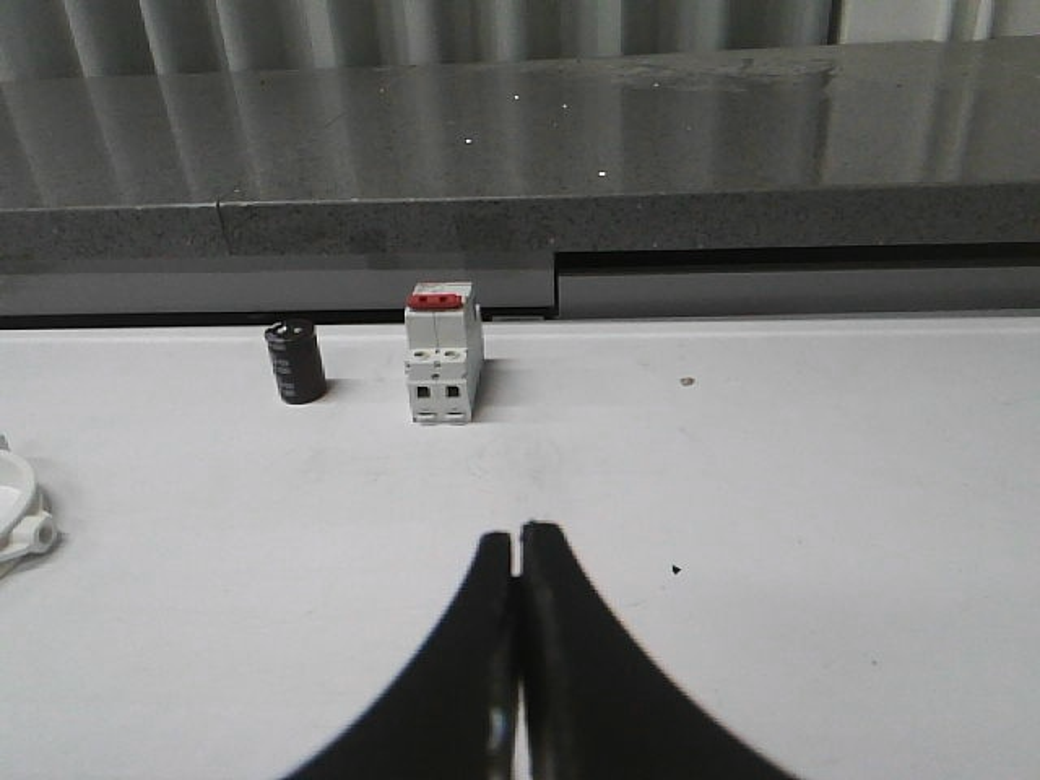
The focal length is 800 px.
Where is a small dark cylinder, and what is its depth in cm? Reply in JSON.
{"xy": [290, 340], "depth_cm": 48.0}
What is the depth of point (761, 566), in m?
0.355
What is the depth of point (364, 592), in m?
0.356
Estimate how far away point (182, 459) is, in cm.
45.7
